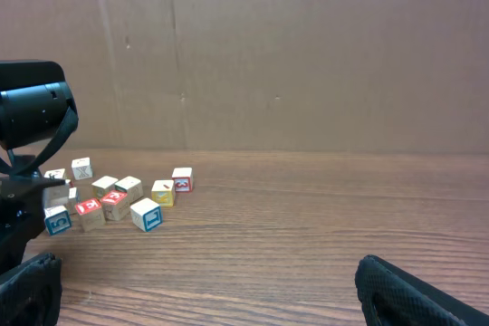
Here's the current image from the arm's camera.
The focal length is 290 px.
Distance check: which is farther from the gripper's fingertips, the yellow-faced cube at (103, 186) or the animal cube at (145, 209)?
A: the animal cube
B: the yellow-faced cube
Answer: B
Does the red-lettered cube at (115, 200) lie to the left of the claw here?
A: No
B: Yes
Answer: B
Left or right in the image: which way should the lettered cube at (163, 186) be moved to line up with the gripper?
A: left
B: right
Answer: B
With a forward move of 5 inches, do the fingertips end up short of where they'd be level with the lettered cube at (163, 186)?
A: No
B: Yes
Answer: B
